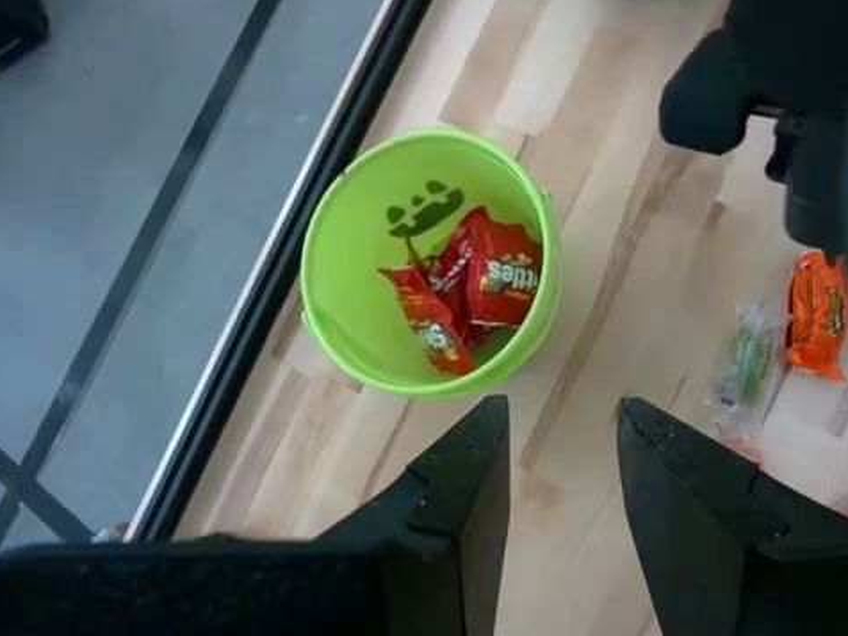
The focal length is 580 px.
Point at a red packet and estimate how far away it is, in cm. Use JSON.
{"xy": [505, 264], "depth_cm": 35.7}
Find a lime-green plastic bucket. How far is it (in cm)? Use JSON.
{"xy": [439, 171], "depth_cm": 36.0}
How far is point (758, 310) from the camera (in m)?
0.372
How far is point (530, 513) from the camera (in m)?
0.393
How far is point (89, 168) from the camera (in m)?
1.686
